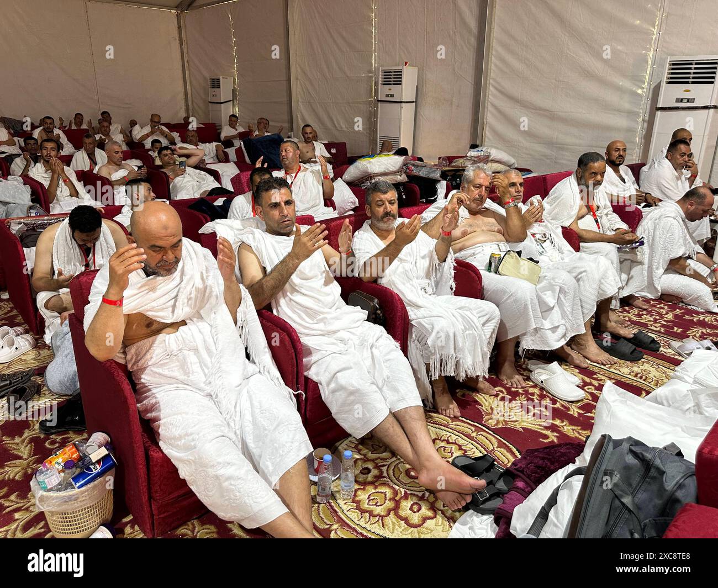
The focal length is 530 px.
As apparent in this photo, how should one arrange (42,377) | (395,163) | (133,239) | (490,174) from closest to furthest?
(133,239) → (42,377) → (490,174) → (395,163)

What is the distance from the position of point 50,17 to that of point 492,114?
29.8 feet

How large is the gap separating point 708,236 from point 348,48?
6342mm

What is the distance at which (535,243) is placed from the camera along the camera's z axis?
3914mm

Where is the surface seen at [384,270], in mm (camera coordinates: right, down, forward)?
(144, -133, 3057)

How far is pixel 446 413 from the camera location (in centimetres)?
298

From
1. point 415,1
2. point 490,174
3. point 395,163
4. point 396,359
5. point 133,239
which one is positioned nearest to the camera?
point 133,239

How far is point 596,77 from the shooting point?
632 cm

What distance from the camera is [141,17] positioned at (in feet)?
38.6

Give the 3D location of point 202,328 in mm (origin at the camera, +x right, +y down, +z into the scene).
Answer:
(-683, 152, 2328)

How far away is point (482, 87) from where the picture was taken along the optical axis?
7.31 m

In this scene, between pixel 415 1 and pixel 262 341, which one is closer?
pixel 262 341

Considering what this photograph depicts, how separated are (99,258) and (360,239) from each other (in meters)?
1.70

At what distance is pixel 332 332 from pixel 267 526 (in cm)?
104

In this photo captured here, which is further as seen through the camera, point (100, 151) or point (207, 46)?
point (207, 46)

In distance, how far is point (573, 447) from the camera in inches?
84.8

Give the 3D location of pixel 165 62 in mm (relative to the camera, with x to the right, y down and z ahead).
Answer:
(-4489, -5395, 12367)

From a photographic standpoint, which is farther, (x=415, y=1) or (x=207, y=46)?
(x=207, y=46)

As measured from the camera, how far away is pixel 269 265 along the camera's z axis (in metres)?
2.77

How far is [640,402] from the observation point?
202cm

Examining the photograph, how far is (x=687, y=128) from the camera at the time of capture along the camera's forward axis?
5.68 metres

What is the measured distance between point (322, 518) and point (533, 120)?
6.23 meters

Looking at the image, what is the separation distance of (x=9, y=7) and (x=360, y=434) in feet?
38.8
